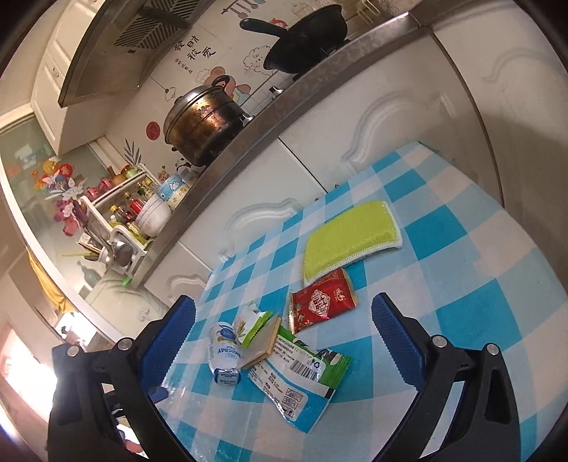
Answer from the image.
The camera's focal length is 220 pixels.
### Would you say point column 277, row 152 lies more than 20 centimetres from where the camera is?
Yes

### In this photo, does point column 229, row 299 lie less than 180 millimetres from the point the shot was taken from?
No

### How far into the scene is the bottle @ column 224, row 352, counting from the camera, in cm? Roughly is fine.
The bottle @ column 224, row 352 sits about 22 centimetres away.

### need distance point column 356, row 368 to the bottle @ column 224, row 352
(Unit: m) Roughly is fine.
Around 0.15 metres, point to point.

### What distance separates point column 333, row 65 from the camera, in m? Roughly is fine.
The depth is 0.28 metres.

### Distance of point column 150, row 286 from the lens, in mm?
Roughly 765 millimetres.

